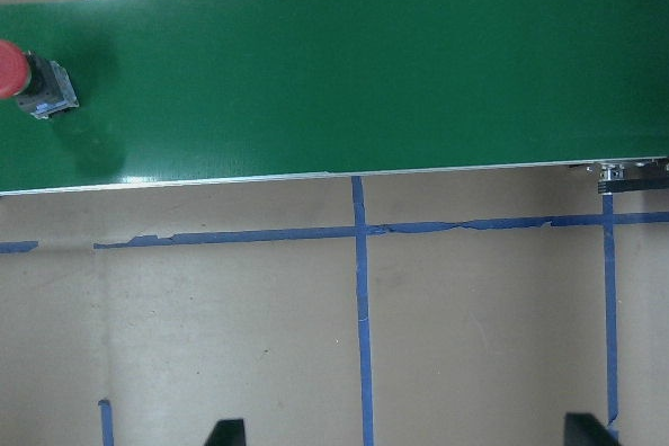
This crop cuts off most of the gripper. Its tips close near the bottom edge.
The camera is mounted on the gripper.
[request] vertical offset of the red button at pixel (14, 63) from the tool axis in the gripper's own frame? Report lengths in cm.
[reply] up by 15.5 centimetres
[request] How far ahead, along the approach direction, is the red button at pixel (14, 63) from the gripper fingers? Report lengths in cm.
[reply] roughly 21.2 centimetres
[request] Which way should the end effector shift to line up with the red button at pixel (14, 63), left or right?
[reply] left
